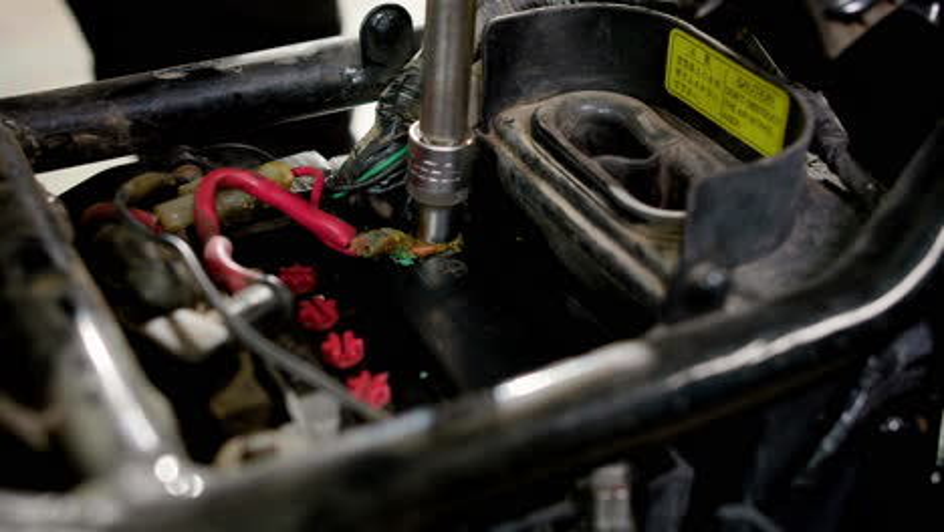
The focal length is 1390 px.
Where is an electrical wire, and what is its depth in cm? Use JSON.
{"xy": [249, 329], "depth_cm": 47.1}
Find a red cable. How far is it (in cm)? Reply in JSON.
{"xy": [273, 198], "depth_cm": 58.1}
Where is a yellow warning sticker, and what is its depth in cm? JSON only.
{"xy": [727, 93], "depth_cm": 54.8}
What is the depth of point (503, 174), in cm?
56.5
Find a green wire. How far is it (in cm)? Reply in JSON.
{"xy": [378, 168], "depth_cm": 60.3}
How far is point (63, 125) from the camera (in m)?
0.598
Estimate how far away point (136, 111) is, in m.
0.609
